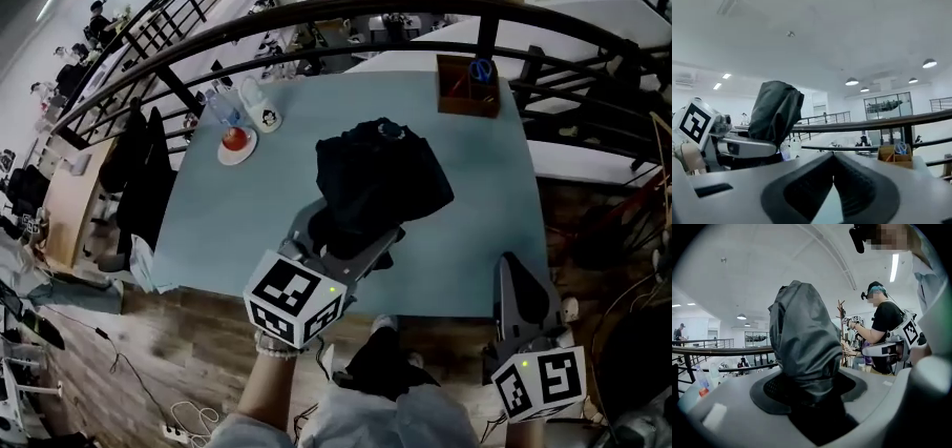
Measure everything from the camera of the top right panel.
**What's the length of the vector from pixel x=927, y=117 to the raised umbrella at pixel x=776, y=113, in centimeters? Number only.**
99.6

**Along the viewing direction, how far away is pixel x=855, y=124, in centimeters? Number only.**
94.7

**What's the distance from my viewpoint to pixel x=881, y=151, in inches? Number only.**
25.5

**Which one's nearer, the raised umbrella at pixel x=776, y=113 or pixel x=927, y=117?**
raised umbrella at pixel x=776, y=113

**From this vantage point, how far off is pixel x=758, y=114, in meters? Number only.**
0.218

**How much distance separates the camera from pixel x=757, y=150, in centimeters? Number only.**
19.2

